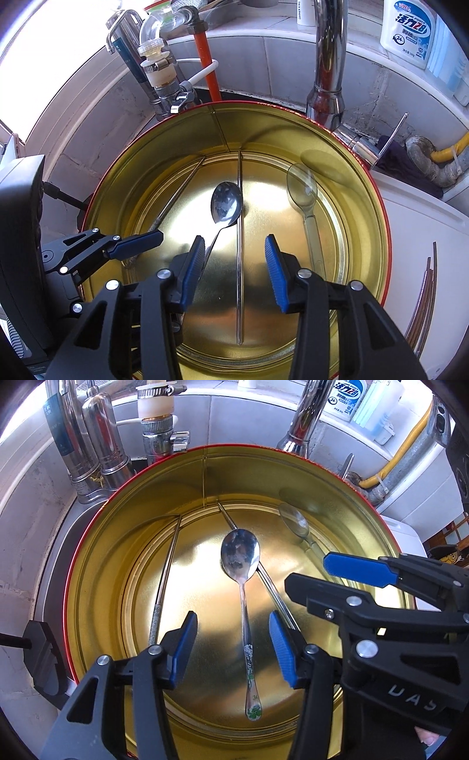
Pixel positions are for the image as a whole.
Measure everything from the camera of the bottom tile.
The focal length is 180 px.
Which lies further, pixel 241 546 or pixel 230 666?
pixel 241 546

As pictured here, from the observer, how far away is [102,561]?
0.11m

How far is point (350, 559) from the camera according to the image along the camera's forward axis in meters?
0.11

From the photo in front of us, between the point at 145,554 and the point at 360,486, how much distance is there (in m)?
0.44

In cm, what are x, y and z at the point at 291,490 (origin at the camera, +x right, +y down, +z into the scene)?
(6.9, -9.4, 18.6)

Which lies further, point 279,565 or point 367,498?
point 367,498

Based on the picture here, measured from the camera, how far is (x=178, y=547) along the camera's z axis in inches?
7.07

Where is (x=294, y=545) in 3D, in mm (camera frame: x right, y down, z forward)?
(72, -30, 198)

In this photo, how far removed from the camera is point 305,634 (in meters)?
0.16

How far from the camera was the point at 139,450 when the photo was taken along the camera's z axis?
0.28 m

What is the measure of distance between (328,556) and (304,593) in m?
0.05

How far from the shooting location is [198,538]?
0.19m

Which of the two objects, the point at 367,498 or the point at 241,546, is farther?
the point at 367,498

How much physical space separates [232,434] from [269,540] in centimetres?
23.1

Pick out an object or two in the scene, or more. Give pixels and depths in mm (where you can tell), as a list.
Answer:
- metal spoon (240,552): 166 mm
- round gold tin (96,555): 99 mm
- clear plastic spoon (294,522)

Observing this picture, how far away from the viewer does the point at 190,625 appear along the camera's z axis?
10.3 centimetres

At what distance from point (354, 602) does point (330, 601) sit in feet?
0.04

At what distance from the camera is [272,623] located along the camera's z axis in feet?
0.36
